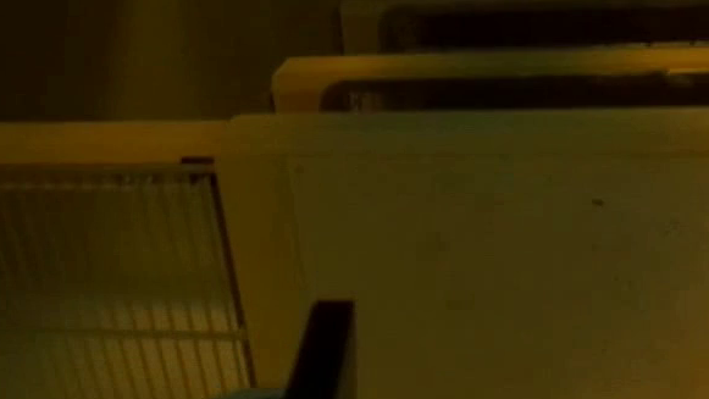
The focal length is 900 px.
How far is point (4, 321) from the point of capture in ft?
2.170

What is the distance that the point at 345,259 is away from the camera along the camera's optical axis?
0.570 meters

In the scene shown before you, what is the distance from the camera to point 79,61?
1.149 m

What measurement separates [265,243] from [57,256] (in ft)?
0.506

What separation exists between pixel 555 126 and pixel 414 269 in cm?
12.9

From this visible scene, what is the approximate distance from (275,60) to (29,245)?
515 millimetres

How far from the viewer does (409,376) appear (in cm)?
60.3

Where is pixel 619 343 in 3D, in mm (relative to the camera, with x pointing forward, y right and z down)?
(558, 169, 92)

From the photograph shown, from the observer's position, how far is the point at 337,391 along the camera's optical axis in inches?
5.05

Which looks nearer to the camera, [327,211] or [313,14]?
[327,211]

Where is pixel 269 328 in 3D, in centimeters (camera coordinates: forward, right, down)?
(60.8, -5.7, 8.8)

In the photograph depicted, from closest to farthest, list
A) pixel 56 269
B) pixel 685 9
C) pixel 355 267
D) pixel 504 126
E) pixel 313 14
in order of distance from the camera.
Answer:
pixel 504 126, pixel 355 267, pixel 56 269, pixel 685 9, pixel 313 14

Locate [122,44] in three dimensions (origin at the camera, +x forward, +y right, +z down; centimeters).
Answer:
(112.5, -28.0, -18.7)

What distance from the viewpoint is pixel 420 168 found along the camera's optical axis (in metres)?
0.530

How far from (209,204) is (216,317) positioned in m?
0.087

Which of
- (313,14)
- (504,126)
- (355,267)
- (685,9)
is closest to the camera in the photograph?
(504,126)

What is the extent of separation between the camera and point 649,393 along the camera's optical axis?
570 mm

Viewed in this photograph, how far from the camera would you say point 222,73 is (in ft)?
3.639

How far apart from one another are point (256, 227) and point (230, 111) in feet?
1.892

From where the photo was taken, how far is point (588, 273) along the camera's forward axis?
1.769ft

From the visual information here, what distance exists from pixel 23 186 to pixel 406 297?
262 mm

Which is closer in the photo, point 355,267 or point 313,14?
point 355,267

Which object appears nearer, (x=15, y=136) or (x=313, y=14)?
(x=15, y=136)
